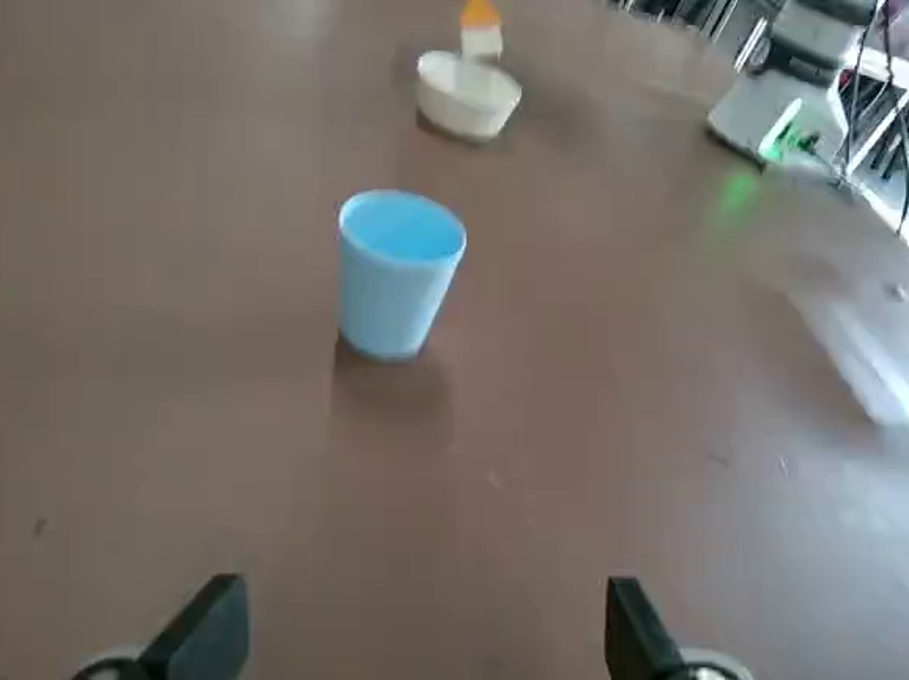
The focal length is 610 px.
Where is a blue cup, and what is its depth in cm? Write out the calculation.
Position in the image: (402, 240)
Edge pixels: (402, 192), (402, 359)
Size in pixels = 359 − 192 = 167 px
True size ≈ 10.7 cm
Depth = focal length × true size ÷ size in pixels = 610 × 10.7 ÷ 167 = 39.1 cm
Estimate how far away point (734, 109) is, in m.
0.90
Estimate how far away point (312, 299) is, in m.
0.41
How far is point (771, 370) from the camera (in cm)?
52.2
